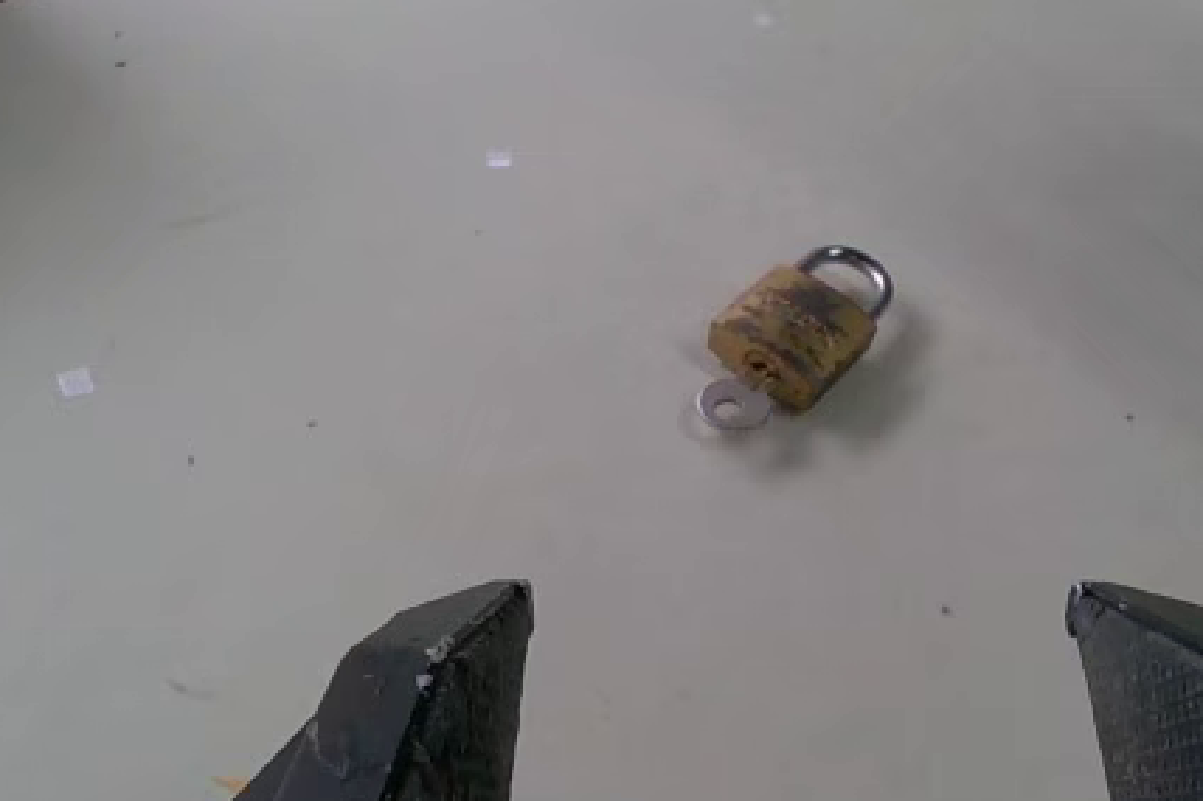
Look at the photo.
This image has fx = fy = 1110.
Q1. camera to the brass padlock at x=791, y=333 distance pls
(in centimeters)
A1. around 20.7 cm

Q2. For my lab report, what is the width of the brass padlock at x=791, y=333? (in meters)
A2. around 0.025 m

